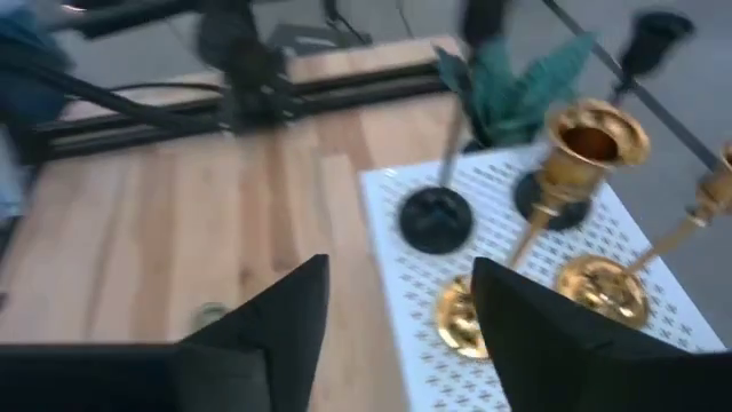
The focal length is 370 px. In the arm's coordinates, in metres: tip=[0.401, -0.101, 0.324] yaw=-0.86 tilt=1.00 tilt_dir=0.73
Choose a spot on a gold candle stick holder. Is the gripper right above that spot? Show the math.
Gold candle stick holder: at (601, 284)
Spot straight below the gripper: below the image
Gap right in the image ≈ 0.162 m
Gap up in the image ≈ 0.070 m
Image right, in the arm's axes = (cos(yaw), sin(yaw)) = (cos(-0.86), sin(-0.86)) = (0.652, -0.758)
Image up, in the arm's axes = (-sin(yaw), cos(yaw)) = (0.758, 0.652)
Move = gap right · image right + gap up · image up = 0.162 · (0.652, -0.758) + 0.070 · (0.758, 0.652) = (0.159, -0.077) m
Target = tip + move = (0.401, -0.101) + (0.159, -0.077) = (0.560, -0.178) m
Distance to move = √(0.159² + (-0.077)²) = 0.177 m
Lined up (within 0.02 m)? 0.177 ≥ 0.02, so no
